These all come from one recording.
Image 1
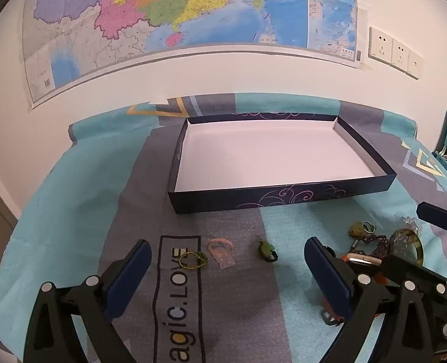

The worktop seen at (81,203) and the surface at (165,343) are 21.2 centimetres apart.
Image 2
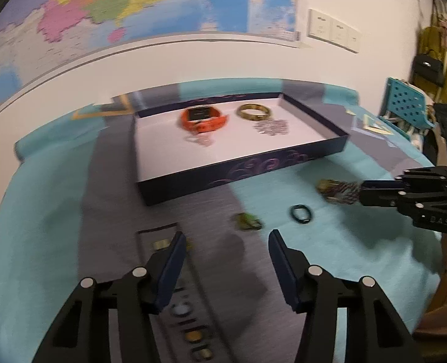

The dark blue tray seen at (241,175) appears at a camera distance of 20.1 centimetres.
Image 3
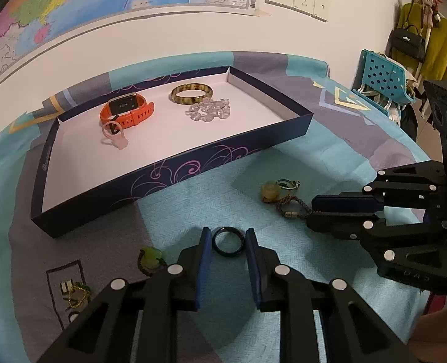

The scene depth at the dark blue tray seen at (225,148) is 15.7 centimetres.
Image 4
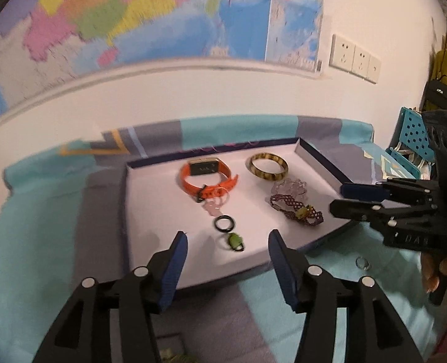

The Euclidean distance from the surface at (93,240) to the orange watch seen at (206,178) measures 16.9 centimetres.
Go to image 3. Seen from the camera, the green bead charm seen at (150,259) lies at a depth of 10.7 centimetres.
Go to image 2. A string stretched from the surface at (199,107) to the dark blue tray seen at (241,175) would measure 15.9 centimetres.
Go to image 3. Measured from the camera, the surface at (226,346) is 7.9 centimetres away.
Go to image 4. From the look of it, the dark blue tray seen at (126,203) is 20.0 centimetres from the camera.
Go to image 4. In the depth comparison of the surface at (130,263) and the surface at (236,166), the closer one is the surface at (130,263).
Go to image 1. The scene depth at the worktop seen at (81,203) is 21.0 centimetres.
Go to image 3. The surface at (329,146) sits 20.6 centimetres from the camera.
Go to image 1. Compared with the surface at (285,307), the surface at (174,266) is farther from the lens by 3.2 centimetres.
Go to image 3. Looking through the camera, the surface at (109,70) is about 25.4 centimetres away.
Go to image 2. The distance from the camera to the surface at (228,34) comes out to 31.8 centimetres.
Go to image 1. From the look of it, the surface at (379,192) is 19.9 centimetres from the camera.
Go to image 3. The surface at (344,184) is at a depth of 16.8 centimetres.
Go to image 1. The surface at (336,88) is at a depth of 35.6 centimetres.
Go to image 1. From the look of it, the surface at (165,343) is 10.0 centimetres from the camera.
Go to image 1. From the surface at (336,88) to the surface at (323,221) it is 35.8 centimetres.
